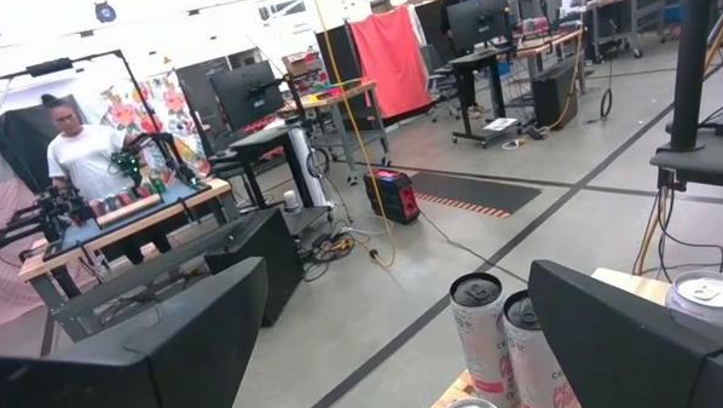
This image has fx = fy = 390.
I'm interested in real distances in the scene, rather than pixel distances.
> Point <266, 317> to point <122, 294>, how far?
0.96 metres
> Which is nearer in depth, point <372, 365> or point <343, 86>?
point <372, 365>
> What's the distance from my viewpoint to point <570, 122>?
4.21 metres
> Estimate how far from the lens point <18, 335> is.
3.34 metres
> How far off is point <605, 62> from whoever took this picture?
5.82 metres
> What's the distance to point <266, 317> from the camera position?
2.41 metres
> From this vantage point, how far off is point <122, 294>?
2.49 metres
> Distance, point <570, 122> to point <372, 365>?
3.58 metres
